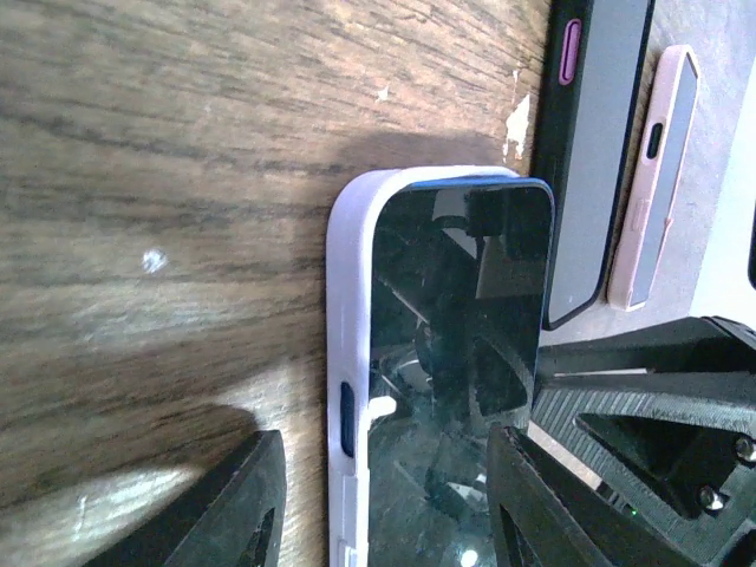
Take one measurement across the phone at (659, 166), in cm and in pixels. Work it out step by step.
Actual size ≈ 14.7 cm
Edge pixels: (627, 309), (686, 46)
Size in pixels = √((686 - 627)² + (309 - 46)²) = 270 px
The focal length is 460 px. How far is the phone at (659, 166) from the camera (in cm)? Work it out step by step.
Depth = focal length × actual size / size in pixels = 460 × 14.7 / 270 = 25.0 cm
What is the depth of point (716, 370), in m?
0.17
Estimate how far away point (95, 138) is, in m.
0.06
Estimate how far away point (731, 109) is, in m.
0.52
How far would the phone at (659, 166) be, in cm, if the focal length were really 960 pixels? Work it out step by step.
Depth = focal length × actual size / size in pixels = 960 × 14.7 / 270 = 52.3 cm
